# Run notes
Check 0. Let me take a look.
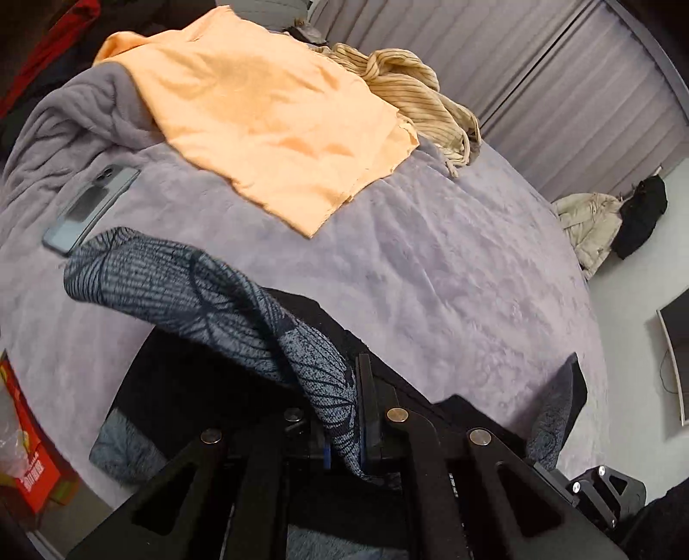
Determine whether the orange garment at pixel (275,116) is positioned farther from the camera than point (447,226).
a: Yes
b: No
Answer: b
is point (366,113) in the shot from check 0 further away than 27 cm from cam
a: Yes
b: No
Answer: a
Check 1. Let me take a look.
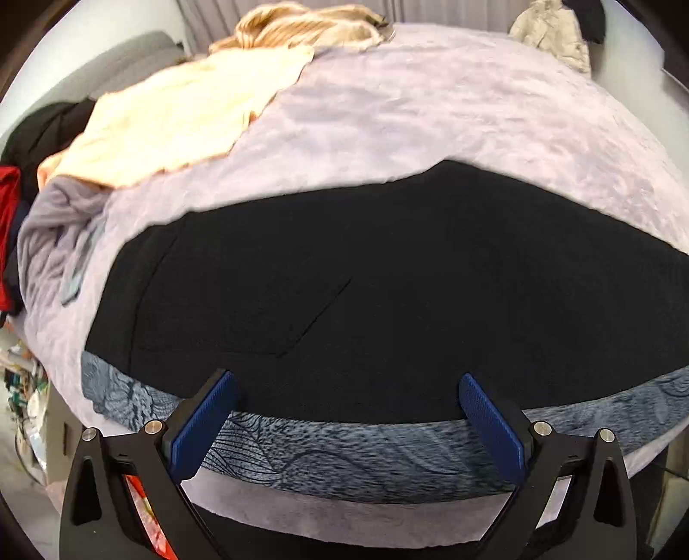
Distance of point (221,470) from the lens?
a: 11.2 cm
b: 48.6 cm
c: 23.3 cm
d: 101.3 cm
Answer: a
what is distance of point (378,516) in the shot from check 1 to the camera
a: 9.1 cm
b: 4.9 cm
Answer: a
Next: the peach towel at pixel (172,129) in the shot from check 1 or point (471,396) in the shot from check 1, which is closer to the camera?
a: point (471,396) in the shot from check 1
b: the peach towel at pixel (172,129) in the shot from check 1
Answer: a
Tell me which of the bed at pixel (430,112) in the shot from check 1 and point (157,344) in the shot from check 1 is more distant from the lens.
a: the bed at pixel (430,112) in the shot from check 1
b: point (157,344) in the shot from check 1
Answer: a
